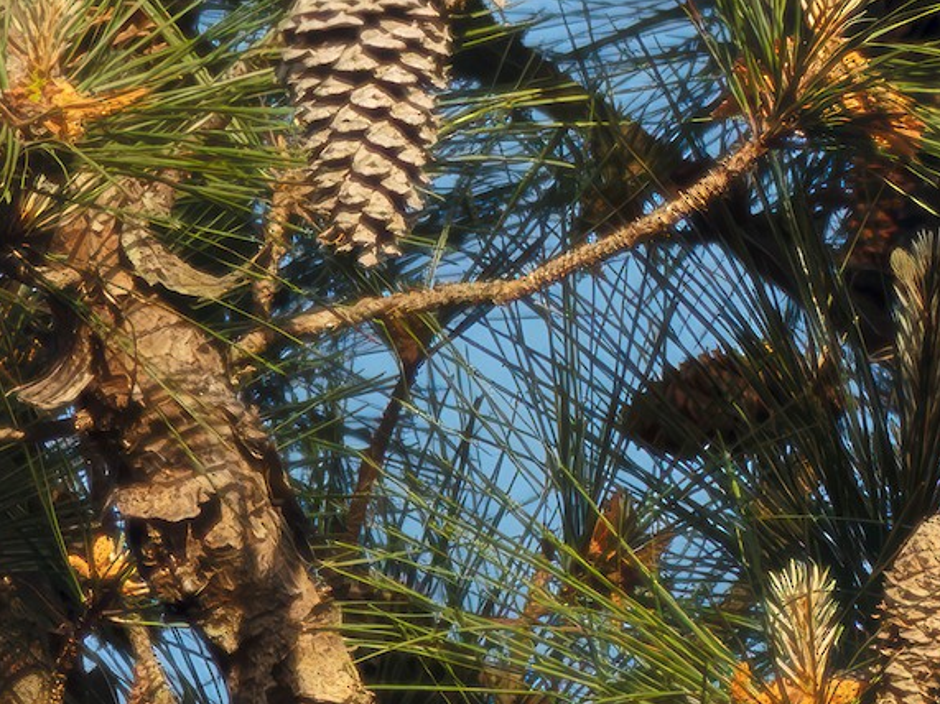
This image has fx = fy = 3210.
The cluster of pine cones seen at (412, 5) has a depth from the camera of 1.23 meters.
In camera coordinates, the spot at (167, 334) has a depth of 1.40 meters.
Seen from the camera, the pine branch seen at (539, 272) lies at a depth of 1.28 meters.
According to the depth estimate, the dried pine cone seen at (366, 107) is 1.21 meters from the camera.
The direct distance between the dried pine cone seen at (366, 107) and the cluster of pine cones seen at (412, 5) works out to 0.04 meters.
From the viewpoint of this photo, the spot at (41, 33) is 1.24 meters away.
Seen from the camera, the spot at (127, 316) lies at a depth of 1.38 meters.
